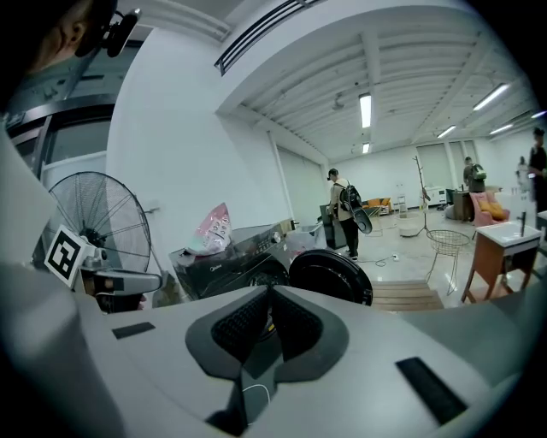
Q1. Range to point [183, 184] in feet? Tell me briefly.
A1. The camera's distance to point [183, 184] comes out to 3.3 ft.

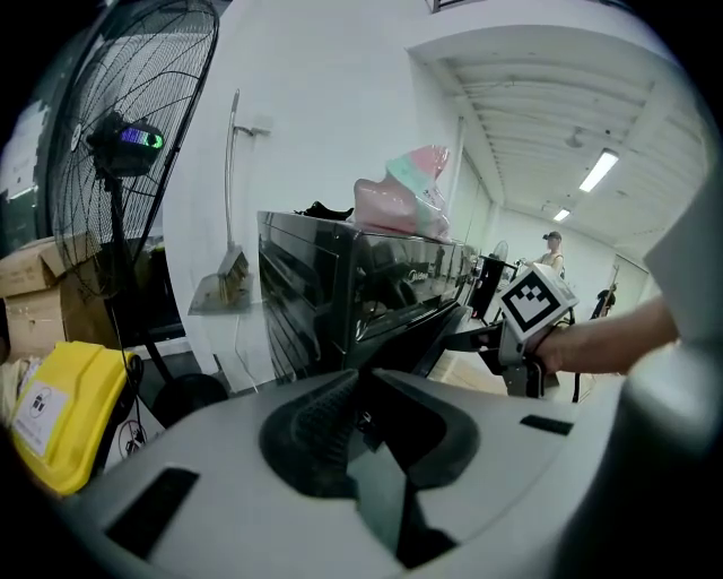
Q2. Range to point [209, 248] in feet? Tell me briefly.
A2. The camera's distance to point [209, 248] comes out to 1.8 ft.

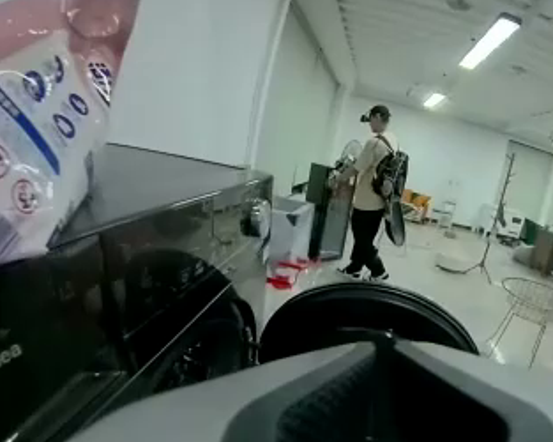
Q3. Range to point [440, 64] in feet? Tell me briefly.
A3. The camera's distance to point [440, 64] comes out to 9.8 ft.

